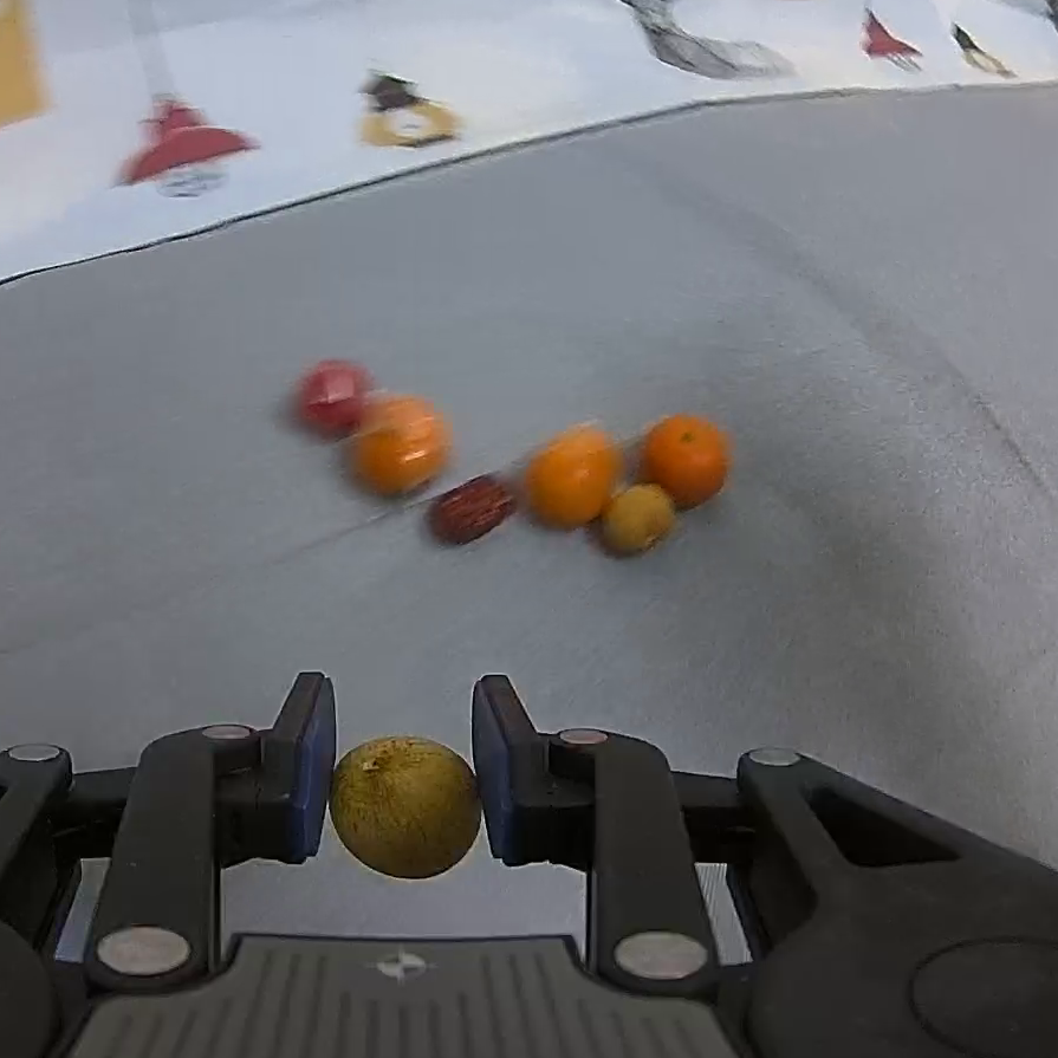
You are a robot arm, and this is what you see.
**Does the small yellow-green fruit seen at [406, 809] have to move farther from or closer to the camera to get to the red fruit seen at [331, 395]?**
farther

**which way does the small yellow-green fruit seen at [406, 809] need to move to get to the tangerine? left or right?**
right

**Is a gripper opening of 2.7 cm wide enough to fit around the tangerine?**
no

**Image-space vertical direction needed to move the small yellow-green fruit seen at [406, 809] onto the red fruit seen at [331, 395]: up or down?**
up

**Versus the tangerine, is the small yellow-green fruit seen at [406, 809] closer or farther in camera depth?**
closer

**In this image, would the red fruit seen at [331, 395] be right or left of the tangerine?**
left

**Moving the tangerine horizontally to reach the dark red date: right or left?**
left

